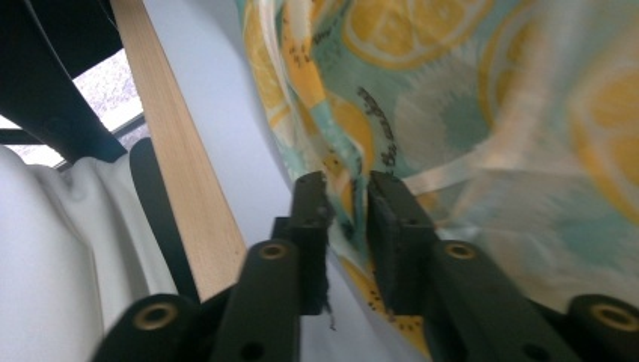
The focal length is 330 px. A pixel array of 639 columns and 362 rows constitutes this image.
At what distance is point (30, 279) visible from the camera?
0.179 metres

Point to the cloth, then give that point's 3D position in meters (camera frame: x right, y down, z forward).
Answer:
(452,97), at (0.054, -0.034, 0.131)

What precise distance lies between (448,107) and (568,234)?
62 mm

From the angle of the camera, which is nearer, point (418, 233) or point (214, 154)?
point (418, 233)

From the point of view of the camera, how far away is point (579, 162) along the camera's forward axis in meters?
0.101

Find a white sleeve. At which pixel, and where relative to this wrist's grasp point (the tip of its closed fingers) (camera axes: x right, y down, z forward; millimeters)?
[45,272], offset (-162, 43, 70)

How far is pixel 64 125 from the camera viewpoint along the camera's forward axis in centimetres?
37.0

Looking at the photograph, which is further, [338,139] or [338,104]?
[338,104]

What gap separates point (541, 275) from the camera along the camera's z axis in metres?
0.098

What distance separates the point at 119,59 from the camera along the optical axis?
1315 mm

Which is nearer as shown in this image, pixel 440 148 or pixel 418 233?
pixel 418 233

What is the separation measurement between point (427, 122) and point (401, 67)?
0.028m

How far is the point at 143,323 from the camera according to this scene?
0.176ft

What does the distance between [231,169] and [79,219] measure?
0.468 feet

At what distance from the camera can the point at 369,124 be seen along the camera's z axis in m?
0.143

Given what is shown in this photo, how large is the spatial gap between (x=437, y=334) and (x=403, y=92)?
0.341 feet

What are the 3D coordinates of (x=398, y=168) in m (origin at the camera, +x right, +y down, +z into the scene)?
(0.033, -0.006, 0.136)

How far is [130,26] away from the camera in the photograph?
236 millimetres

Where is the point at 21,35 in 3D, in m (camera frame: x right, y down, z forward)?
(-0.270, -0.133, 0.297)
